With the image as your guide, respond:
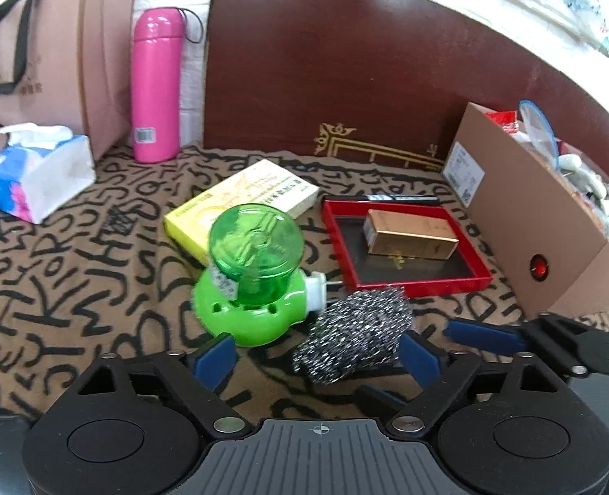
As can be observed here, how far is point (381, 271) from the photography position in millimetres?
243

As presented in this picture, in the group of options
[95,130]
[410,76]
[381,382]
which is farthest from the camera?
[410,76]

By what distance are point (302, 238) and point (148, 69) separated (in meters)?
0.301

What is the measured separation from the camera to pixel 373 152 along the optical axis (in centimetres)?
41.1

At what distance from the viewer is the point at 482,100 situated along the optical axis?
0.345 metres

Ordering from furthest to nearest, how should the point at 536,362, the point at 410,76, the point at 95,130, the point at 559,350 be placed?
the point at 410,76 → the point at 95,130 → the point at 559,350 → the point at 536,362

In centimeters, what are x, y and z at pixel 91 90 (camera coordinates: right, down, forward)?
(-24.1, -18.0, 24.5)

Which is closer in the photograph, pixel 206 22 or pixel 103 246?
pixel 103 246

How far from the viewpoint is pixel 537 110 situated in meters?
0.243

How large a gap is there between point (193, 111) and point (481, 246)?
0.398 metres

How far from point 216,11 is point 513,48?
399 mm

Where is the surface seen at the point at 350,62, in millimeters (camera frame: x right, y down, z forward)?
(54, -232, 327)

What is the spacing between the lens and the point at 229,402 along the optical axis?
14.2cm

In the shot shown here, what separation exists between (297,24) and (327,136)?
0.528 feet

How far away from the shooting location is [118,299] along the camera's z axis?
7.37 inches

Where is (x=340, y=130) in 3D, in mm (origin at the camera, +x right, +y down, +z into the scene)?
(48, -159, 390)

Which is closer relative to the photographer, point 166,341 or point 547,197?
point 166,341

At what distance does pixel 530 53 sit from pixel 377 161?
1.011 feet

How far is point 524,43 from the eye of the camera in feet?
0.970

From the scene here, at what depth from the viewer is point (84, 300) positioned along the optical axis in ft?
0.589

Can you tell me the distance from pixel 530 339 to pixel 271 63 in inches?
15.07

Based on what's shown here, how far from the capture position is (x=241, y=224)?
0.144 metres
